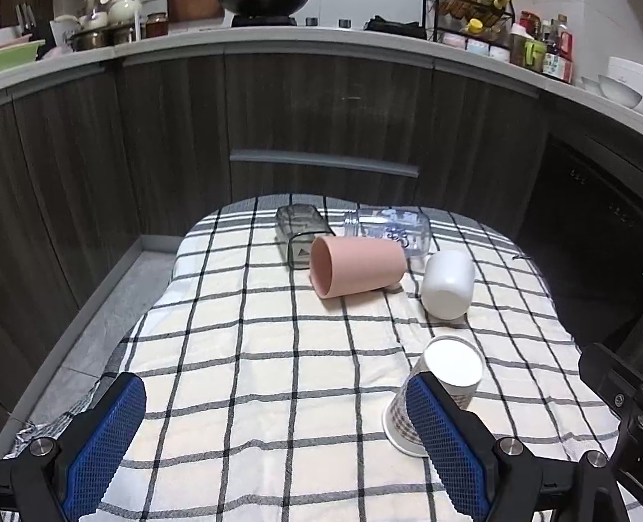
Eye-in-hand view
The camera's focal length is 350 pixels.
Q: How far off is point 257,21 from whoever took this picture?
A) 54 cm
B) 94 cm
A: B) 94 cm
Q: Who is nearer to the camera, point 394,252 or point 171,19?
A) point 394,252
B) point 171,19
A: A) point 394,252
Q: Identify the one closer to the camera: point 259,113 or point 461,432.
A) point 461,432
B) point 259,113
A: A) point 461,432
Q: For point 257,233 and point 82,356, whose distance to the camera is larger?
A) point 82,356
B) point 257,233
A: A) point 82,356
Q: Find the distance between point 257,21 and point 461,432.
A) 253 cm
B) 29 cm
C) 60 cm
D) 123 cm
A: D) 123 cm
